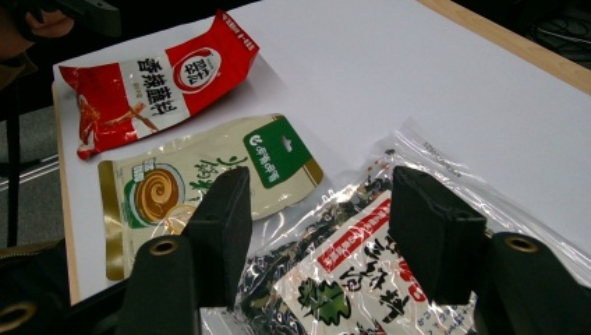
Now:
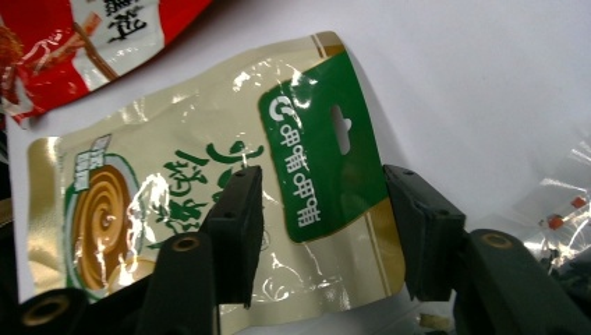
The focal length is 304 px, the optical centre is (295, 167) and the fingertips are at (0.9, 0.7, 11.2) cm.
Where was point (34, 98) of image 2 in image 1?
[97, 142]
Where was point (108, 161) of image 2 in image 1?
[157, 166]
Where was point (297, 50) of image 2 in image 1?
[262, 118]
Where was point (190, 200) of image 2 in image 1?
[210, 180]
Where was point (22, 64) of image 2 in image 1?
[98, 123]
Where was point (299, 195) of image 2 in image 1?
[268, 171]
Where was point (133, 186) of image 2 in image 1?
[176, 175]
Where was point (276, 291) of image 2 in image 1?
[261, 208]
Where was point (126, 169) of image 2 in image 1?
[171, 168]
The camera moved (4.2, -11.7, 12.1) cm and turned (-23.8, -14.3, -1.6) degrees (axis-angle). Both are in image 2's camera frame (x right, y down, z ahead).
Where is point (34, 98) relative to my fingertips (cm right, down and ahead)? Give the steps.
In image 1: (97, 142)
Lens distortion: small
Without the rotation = (97, 142) rotated by (23.8, 14.3, 1.6) degrees = (178, 9)
Shift in x = 178 - 34 = 144 px
Pixels from centre = 178 - 295 = -117 px
Depth = (focal length · move right - pixels from centre · move ahead) / shift = (304 · 4.2 - (-117) · 12.1) / 144 = (1276.8 - (-1415.7)) / 144 = 2692.5 / 144 = 18.7 cm
Right of the camera ≈ -16.2 cm
Down from the camera ≈ -4.3 cm
From the fingertips = (right, down, depth) - fingertips = (-16.2, -4.3, 18.7) - (0.9, 0.7, 11.2) = (-17.1, -5.0, 7.5) cm
If I closed now, would that point be between the fingertips? no
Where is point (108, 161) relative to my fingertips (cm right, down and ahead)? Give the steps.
In image 1: (157, 166)
Lens distortion: small
Without the rotation = (157, 166) rotated by (23.8, 14.3, 1.6) degrees = (235, 34)
Shift in x = 235 - 108 = 127 px
Pixels from centre = 235 - 295 = -60 px
Depth = (focal length · move right - pixels from centre · move ahead) / shift = (304 · 4.2 - (-60) · 12.1) / 127 = (1276.8 - (-726)) / 127 = 2002.8 / 127 = 15.8 cm
Right of the camera = (x - centre x) · depth / focal length = (108 - 295) · 15.8 / 304 = -9.7 cm
Down from the camera = (y - centre y) · depth / focal length = (161 - 167) · 15.8 / 304 = -0.3 cm
From the fingertips = (right, down, depth) - fingertips = (-9.7, -0.3, 15.8) - (0.9, 0.7, 11.2) = (-10.6, -1.0, 4.6) cm
If I closed now, would that point be between the fingertips? no
